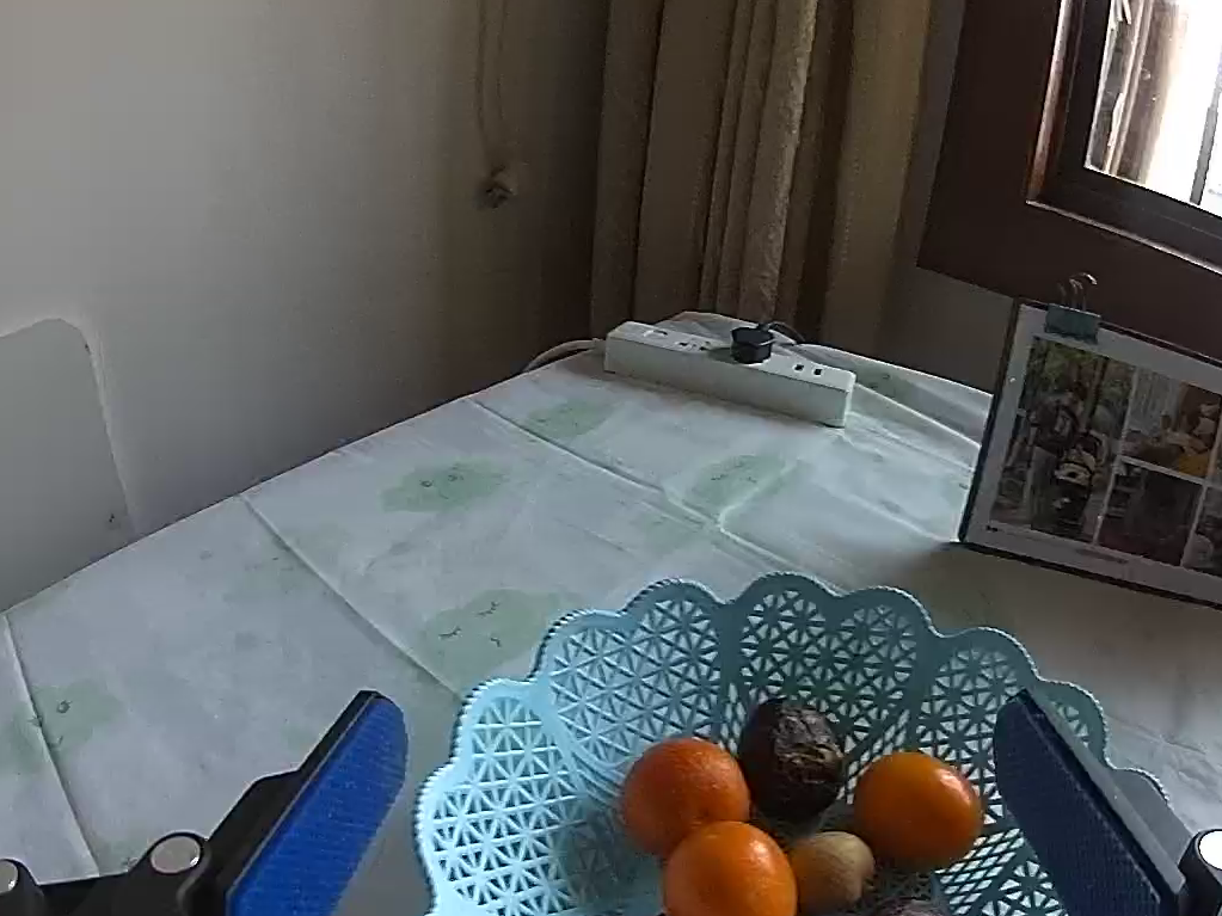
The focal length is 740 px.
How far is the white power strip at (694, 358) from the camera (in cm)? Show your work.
Physical span ≈ 18.7 cm
Edges: (607, 337), (850, 396)
Apparent span = √((850 − 607)² + (396 − 337)²) = 250 px
Distance = focal length × physical span / apparent span = 740 × 18.7 / 250 = 55.4 cm
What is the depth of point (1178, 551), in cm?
37.6
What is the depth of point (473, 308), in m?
0.809
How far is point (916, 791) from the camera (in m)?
0.209
